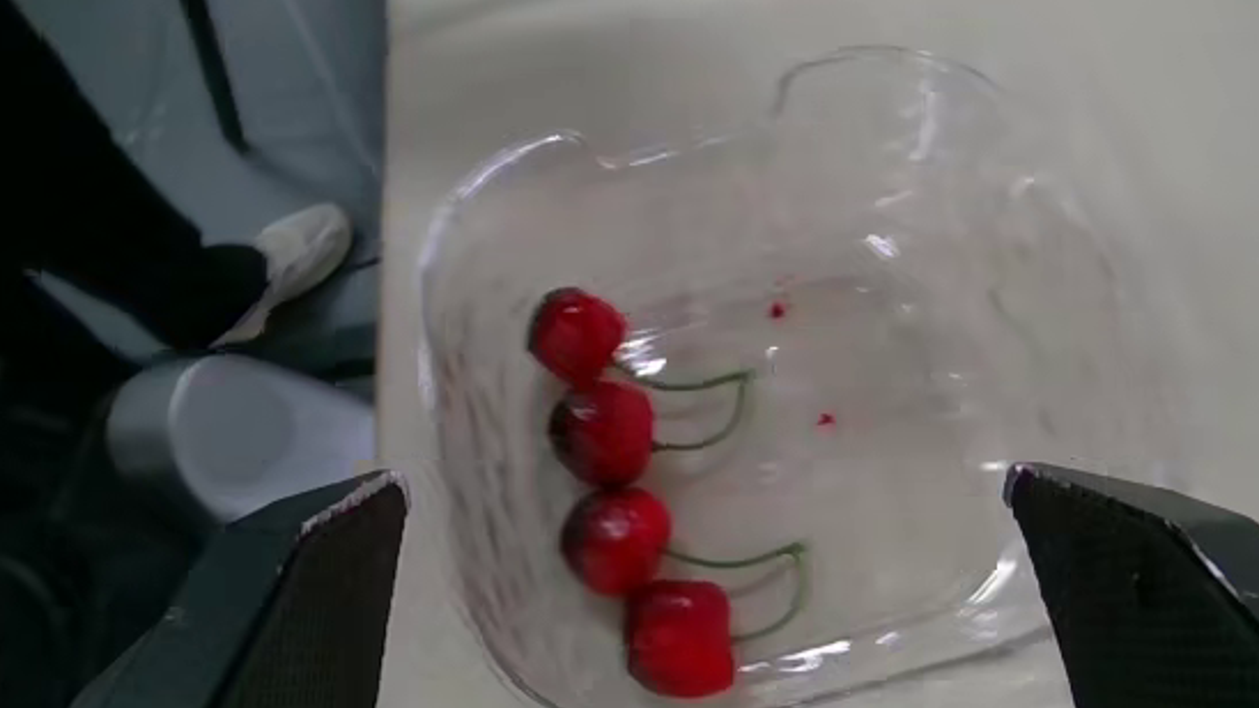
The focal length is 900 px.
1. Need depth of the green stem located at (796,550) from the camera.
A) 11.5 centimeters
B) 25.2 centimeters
B
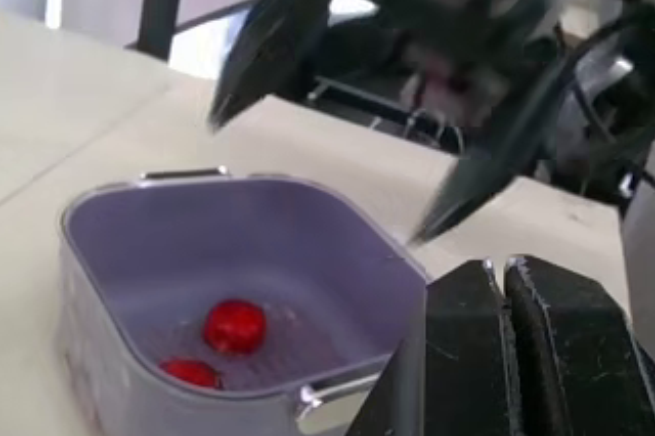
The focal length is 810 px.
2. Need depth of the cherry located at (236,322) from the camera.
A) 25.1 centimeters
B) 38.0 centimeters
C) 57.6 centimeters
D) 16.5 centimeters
B
